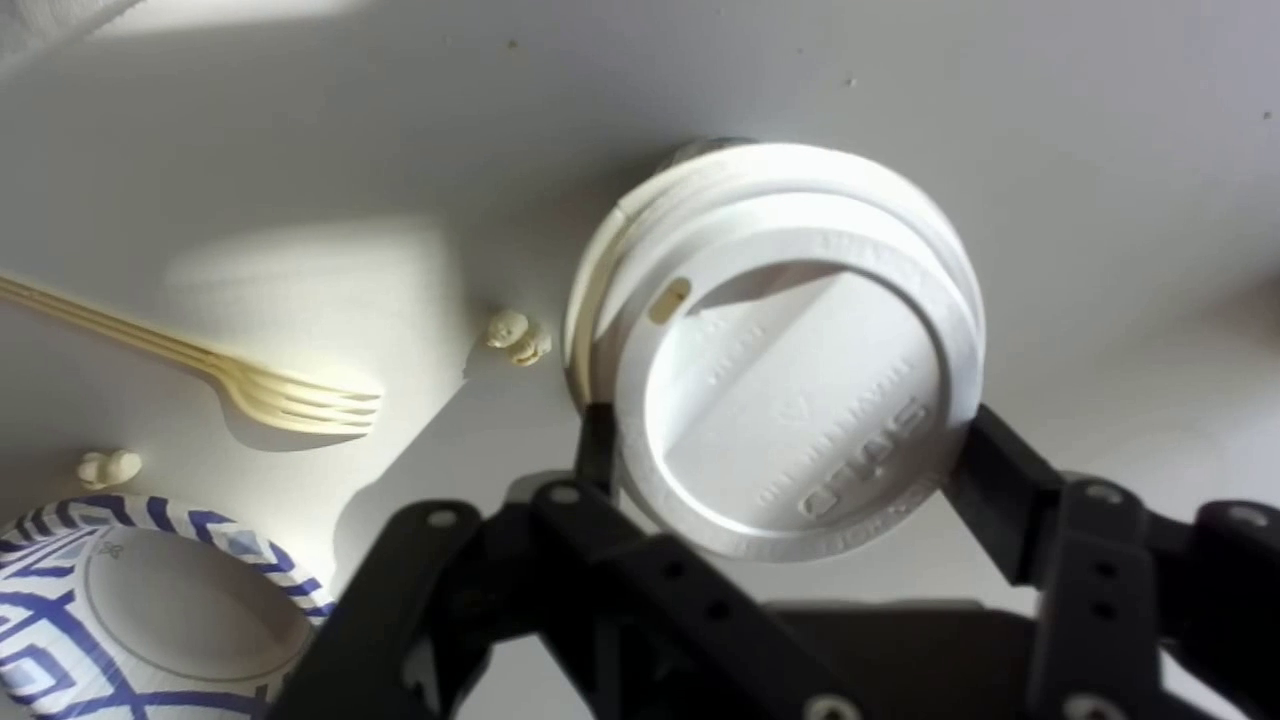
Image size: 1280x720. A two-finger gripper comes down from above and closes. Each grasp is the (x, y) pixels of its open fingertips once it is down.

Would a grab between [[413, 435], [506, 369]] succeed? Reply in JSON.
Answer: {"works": false, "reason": "misses"}

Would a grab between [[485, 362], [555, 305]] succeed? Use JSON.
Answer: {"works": true}

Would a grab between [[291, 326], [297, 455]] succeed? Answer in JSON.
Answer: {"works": true}

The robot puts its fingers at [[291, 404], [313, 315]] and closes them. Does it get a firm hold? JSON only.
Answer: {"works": false, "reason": "finger_hits_object"}

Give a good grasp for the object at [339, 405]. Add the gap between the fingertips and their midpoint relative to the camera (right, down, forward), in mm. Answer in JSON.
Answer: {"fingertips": [[280, 436], [294, 341]], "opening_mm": 45, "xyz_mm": [-142, 11, 290]}

